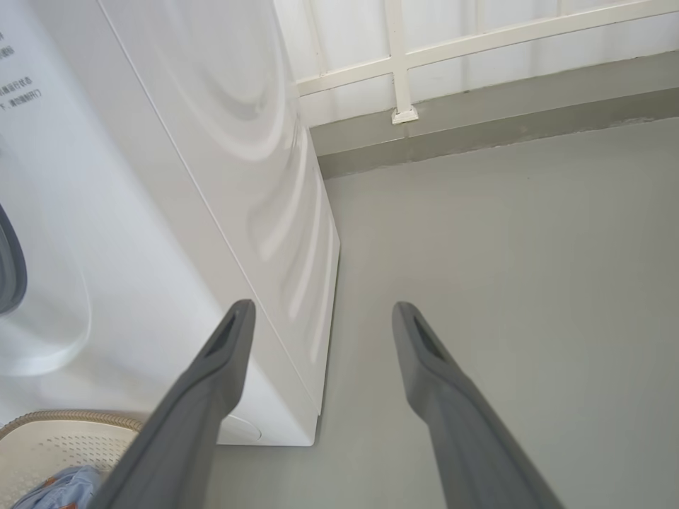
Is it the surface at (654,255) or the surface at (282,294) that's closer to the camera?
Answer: the surface at (282,294)
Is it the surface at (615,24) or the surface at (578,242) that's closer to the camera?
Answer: the surface at (578,242)
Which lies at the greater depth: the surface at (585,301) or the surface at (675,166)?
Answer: the surface at (675,166)
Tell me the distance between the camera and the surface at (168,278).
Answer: 8 in
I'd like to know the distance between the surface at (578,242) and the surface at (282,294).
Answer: 17 in
